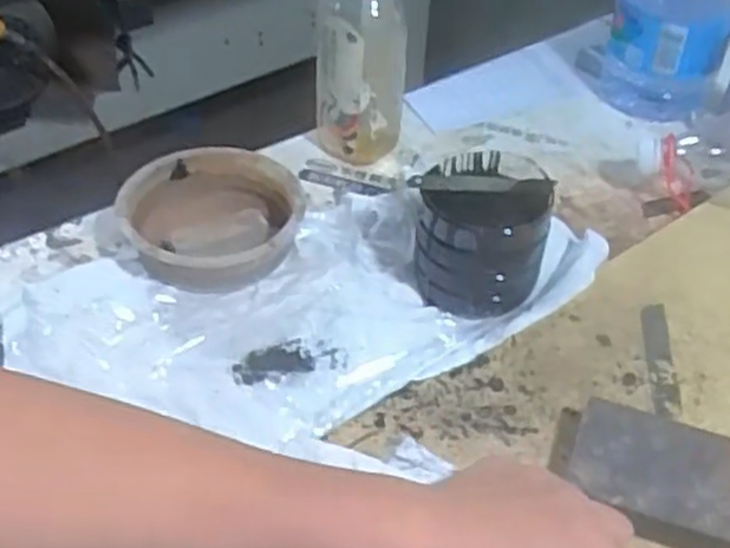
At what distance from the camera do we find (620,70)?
2.625 feet

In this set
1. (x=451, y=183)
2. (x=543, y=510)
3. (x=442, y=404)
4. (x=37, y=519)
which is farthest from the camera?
(x=451, y=183)

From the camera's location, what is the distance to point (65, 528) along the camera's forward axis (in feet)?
1.017

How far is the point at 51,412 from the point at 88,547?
51 mm

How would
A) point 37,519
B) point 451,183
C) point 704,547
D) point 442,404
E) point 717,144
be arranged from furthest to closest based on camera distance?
point 717,144 > point 451,183 > point 442,404 > point 704,547 > point 37,519

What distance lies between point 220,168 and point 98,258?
11.9cm

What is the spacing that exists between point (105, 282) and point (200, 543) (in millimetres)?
340

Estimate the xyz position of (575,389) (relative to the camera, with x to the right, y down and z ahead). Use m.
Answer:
(0.136, 0.074, 0.554)

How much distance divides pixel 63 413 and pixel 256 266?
314 millimetres

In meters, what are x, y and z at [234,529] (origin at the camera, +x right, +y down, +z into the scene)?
(-0.050, 0.098, 0.332)

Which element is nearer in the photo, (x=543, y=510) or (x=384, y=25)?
(x=543, y=510)

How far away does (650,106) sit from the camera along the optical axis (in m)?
0.800

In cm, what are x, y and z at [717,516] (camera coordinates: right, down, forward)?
(19.1, 13.2, 45.8)

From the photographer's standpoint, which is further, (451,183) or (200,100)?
(200,100)

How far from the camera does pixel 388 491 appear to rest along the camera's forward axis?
1.208 ft

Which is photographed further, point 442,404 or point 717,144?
point 717,144

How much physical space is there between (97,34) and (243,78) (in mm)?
424

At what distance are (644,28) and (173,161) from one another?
416mm

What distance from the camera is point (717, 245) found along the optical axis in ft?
2.160

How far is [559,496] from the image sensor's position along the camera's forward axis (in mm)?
393

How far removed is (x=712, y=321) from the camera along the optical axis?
0.598m

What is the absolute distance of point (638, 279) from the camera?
62.9 centimetres

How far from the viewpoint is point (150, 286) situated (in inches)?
24.78
